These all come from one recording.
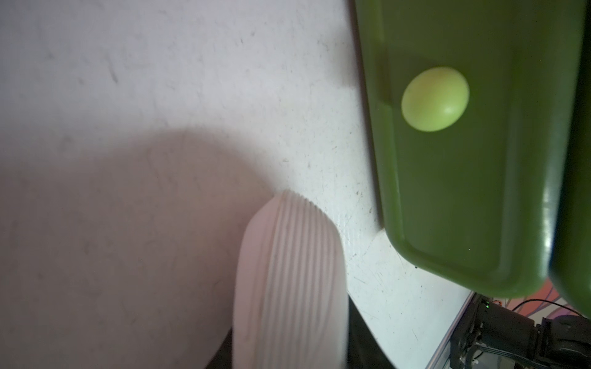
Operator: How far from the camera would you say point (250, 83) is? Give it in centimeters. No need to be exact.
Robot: 8
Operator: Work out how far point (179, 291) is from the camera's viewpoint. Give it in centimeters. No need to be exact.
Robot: 8
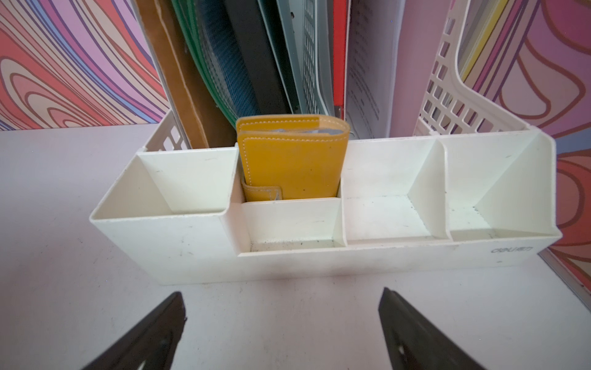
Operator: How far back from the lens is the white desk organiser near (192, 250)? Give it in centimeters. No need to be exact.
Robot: 14
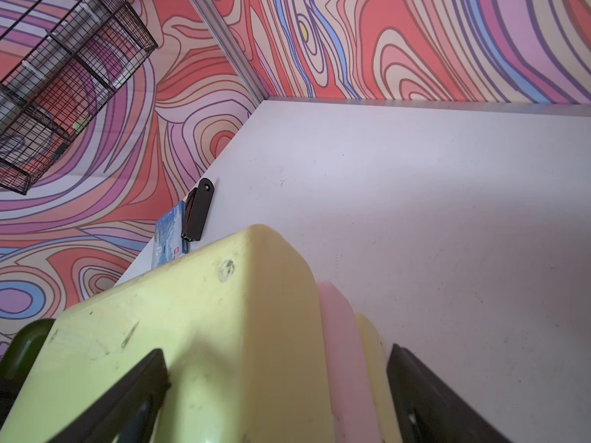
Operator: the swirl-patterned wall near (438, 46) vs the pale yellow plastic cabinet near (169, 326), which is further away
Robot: swirl-patterned wall
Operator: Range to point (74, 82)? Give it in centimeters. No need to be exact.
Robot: 50
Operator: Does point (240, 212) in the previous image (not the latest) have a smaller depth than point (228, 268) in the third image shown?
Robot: nope
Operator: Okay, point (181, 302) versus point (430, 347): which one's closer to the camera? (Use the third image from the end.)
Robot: point (181, 302)
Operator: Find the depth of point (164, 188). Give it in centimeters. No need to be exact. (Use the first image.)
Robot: 7
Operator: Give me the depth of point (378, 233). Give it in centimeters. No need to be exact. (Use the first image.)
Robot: 15
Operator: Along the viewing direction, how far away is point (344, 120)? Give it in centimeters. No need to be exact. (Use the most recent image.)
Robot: 51
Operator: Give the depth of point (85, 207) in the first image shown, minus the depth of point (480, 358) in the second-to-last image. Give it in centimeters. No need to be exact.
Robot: -8
